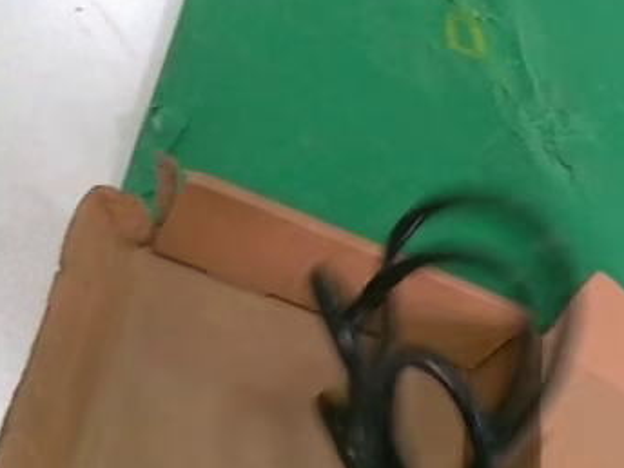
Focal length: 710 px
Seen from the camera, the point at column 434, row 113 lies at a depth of 441 mm.
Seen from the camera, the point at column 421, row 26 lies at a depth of 474 mm.
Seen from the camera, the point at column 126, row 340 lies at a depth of 299 mm.
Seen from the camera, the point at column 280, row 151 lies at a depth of 381 mm.
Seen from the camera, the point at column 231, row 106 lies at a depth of 382 mm.
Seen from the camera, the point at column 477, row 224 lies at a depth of 414 mm.
